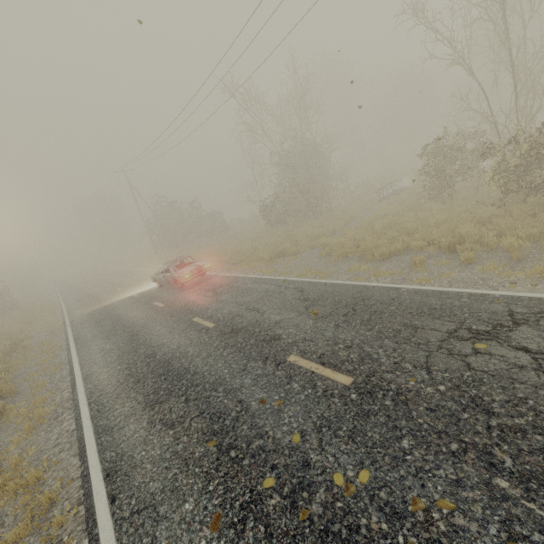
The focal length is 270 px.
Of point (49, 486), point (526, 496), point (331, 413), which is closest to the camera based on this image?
point (526, 496)

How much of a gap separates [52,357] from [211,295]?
23.0ft

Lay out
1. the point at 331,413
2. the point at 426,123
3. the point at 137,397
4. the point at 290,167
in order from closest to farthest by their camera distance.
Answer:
the point at 331,413 → the point at 137,397 → the point at 290,167 → the point at 426,123

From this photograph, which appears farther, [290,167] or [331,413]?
[290,167]

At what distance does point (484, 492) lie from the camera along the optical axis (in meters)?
2.58

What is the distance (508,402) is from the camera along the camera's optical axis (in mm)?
3301

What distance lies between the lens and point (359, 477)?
3.05 m

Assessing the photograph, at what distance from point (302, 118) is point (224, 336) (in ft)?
64.8

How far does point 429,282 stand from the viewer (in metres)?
7.07

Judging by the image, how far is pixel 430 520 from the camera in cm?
253

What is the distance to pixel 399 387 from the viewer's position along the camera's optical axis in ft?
13.2

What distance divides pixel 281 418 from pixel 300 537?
1.51m

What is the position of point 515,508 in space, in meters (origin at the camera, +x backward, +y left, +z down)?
(-2.41, -2.16, 2.10)

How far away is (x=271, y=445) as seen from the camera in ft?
12.5

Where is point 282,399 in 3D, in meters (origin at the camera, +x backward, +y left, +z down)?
(-4.57, -0.18, 2.13)

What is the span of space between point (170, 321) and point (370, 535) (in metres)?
8.80

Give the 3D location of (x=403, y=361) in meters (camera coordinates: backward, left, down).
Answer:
(-4.47, -2.16, 1.47)

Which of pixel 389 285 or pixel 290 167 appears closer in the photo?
pixel 389 285

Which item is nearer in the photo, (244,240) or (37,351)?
(37,351)

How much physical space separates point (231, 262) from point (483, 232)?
1274cm

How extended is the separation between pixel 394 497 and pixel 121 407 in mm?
5651

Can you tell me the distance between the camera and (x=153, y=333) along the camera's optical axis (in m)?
9.45
